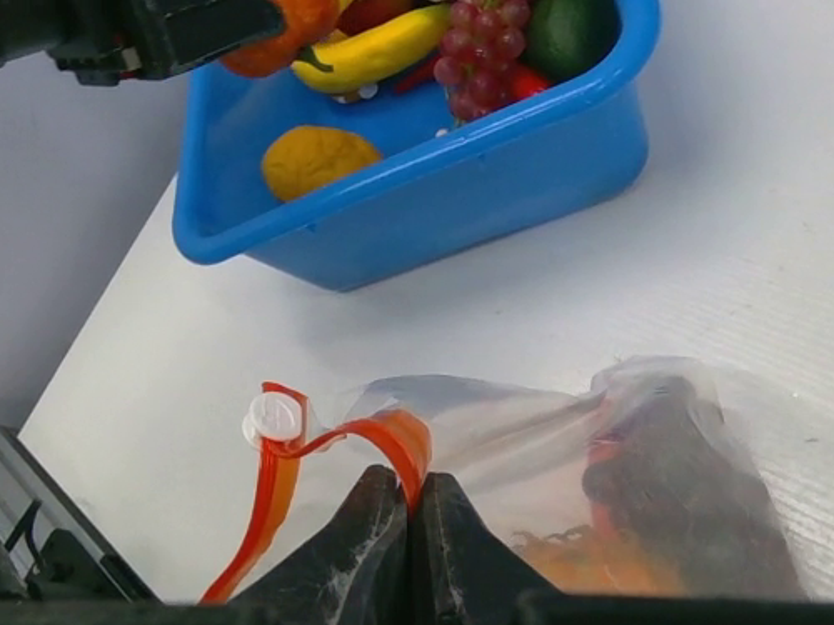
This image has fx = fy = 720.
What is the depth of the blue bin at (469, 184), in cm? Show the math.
True size ≈ 29.0 cm
Edges: (177, 194), (641, 116)
Apparent size = √((641 - 177)² + (194 - 116)²) = 471 px
Depth = focal length · true size / apparent size = 720 · 29.0 / 471 = 44.3 cm
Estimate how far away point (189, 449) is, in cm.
57.5
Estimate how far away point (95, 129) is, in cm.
68.0
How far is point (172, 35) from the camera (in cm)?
32.5
